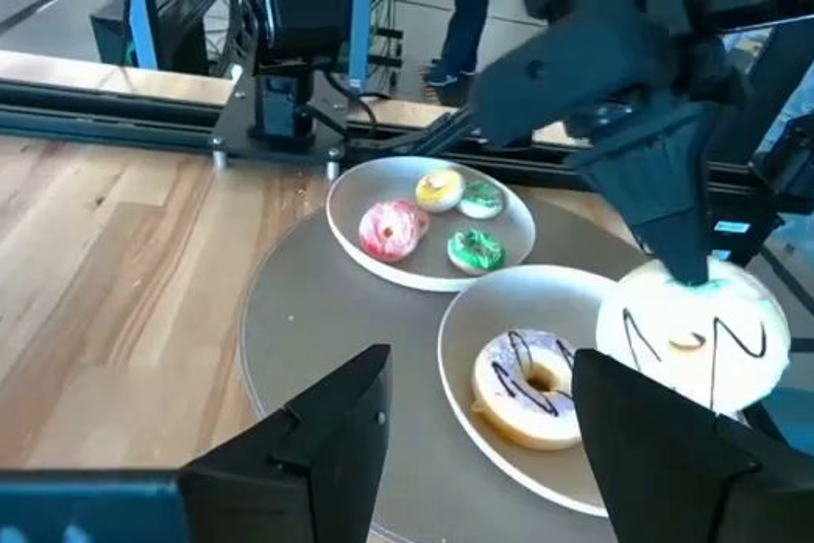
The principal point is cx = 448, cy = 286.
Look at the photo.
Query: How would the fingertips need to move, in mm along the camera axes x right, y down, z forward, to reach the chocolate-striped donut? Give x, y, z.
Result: (38, 44, 204)
